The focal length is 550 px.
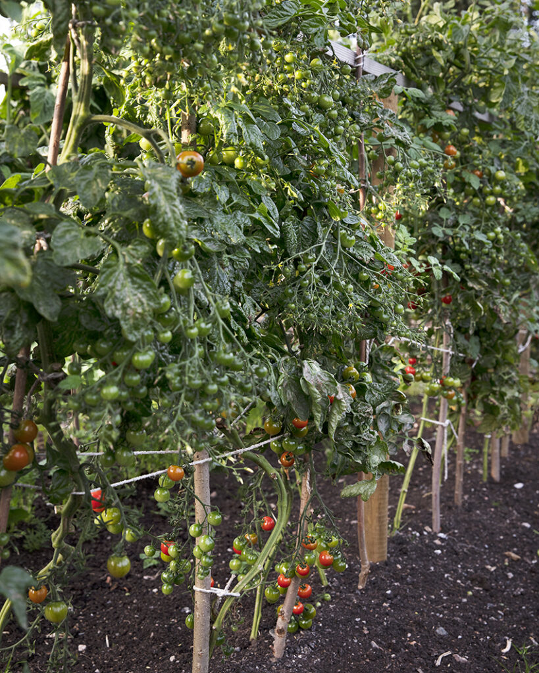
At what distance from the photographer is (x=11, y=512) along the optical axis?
5.35 ft

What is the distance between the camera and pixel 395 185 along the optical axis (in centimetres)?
167

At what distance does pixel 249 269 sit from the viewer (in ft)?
4.08

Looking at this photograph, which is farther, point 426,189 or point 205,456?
point 426,189

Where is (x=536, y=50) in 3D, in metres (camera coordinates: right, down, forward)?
(1.09, -1.18, 2.26)

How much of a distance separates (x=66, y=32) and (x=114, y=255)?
0.34 metres

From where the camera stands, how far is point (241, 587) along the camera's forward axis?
53.1 inches

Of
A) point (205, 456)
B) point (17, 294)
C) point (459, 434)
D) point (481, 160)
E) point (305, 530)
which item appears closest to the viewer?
point (17, 294)

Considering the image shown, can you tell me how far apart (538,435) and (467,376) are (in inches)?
70.6

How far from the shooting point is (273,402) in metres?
1.16

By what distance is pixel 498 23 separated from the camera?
2139mm

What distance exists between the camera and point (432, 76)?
218cm

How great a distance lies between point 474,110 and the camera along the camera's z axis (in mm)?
2311

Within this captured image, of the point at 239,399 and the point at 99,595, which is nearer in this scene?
the point at 239,399

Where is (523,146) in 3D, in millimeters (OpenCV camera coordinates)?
(1115, -837, 2422)

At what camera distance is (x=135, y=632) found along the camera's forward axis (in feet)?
5.56

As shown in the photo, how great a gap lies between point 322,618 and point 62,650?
0.81 metres

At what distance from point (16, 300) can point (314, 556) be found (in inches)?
36.1

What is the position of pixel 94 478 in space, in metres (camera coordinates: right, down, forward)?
(-0.37, 0.30, 1.16)

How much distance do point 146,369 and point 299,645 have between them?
3.77 ft

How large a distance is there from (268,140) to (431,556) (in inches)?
69.9

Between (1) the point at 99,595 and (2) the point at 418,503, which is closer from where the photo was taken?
(1) the point at 99,595

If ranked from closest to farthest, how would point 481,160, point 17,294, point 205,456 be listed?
point 17,294, point 205,456, point 481,160
